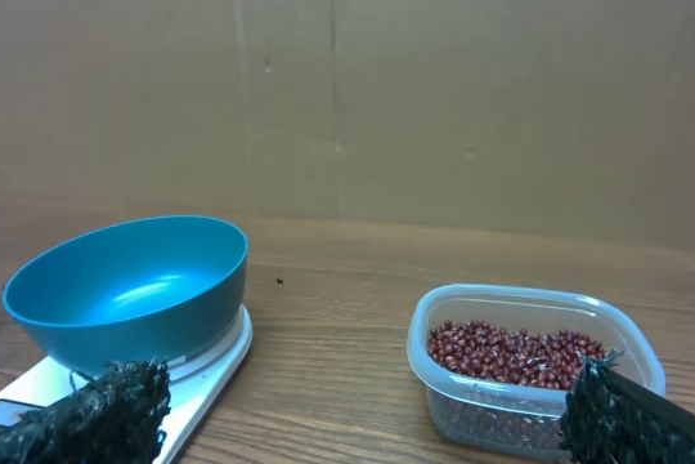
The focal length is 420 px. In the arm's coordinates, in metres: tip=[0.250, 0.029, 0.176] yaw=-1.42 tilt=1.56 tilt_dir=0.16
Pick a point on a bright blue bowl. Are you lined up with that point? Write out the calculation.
Bright blue bowl: at (126, 295)
Spot straight below the gripper: below the picture
Gap right in the picture ≈ -0.227 m
Gap up in the picture ≈ 0.243 m
Picture right, in the arm's axes = (cos(yaw), sin(yaw)) = (cos(-1.42), sin(-1.42)) = (0.150, -0.989)
Picture up, in the arm's axes = (-sin(yaw), cos(yaw)) = (0.989, 0.150)
Move = gap right × picture right + gap up × picture up = -0.227 × (0.150, -0.989) + 0.243 × (0.989, 0.150) = (0.206, 0.261) m
Goal = tip + move = (0.250, 0.029) + (0.206, 0.261) = (0.456, 0.290) m
Distance to move = √(0.206² + 0.261²) = 0.333 m
Lined up (within 0.02 m)? 0.333 ≥ 0.02, so no
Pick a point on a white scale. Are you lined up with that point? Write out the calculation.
White scale: at (201, 374)
Spot straight below the gripper: below the picture
Gap right in the picture ≈ -0.133 m
Gap up in the picture ≈ 0.170 m
Picture right, in the arm's axes = (cos(yaw), sin(yaw)) = (cos(-1.42), sin(-1.42)) = (0.150, -0.989)
Picture up, in the arm's axes = (-sin(yaw), cos(yaw)) = (0.989, 0.150)
Move = gap right × picture right + gap up × picture up = -0.133 × (0.150, -0.989) + 0.170 × (0.989, 0.150) = (0.148, 0.157) m
Goal = tip + move = (0.250, 0.029) + (0.148, 0.157) = (0.398, 0.186) m
Distance to move = √(0.148² + 0.157²) = 0.216 m
Lined up (within 0.02 m)? 0.216 ≥ 0.02, so no
